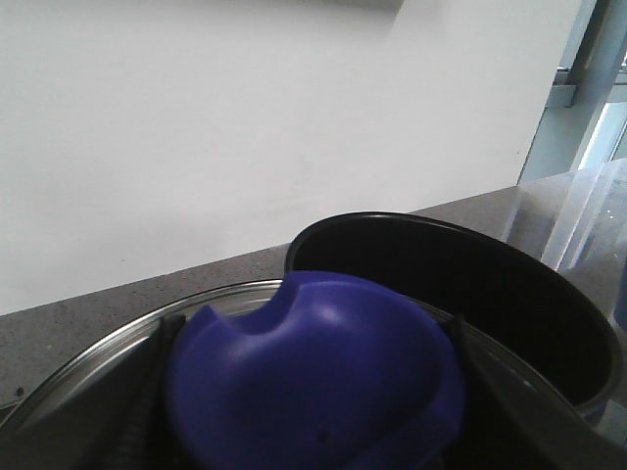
Q: Find out if the spot at pixel 361,364 is farther than 5 cm from the camera
Write 1 for yes and 0 for no.
A: 1
Q: how far is it the spot at pixel 583,107 to the spot at pixel 91,234
[cm] A rough figure will do. Leave out the unit.
A: 145
Q: Calculate the distance from the spot at pixel 473,303 to the spot at pixel 257,258. [cm] A rough figure will do. Leave out the unit.
A: 23
